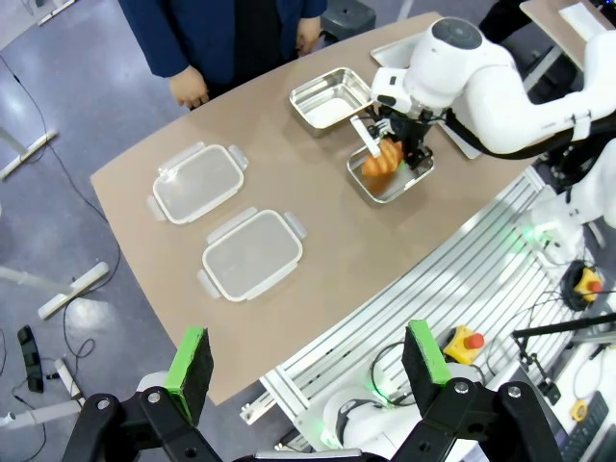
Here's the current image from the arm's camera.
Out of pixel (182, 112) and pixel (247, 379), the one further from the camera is pixel (182, 112).
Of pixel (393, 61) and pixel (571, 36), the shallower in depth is pixel (393, 61).
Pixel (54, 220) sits 1.55 metres from the camera.
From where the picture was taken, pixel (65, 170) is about 1.63 metres away.
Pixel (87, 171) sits 1.64 metres from the camera.
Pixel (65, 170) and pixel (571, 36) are 2.94 metres apart.
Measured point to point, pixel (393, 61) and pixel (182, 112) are 1.32 metres apart.
